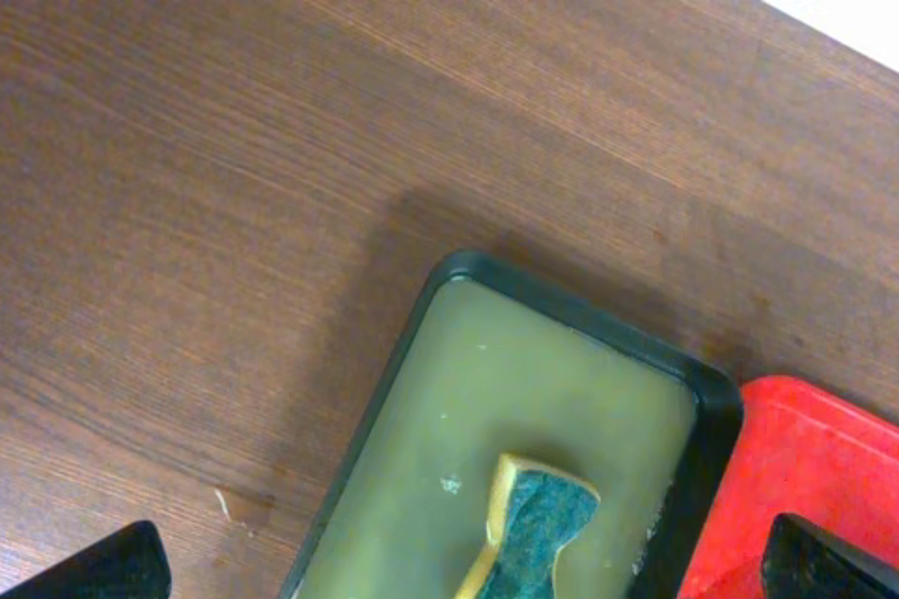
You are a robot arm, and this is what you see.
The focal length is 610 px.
- Would you disagree or agree with calling it a mistake to say the sponge near (x=545, y=502) is left of the gripper from the camera's view?
- agree
- To push the sponge near (x=545, y=502) away from the gripper, which side of it should your hand go on, left or right, as seen from the camera?
- left
- Is the red tray near (x=827, y=465) closer to the left or right edge of the photo?
- right
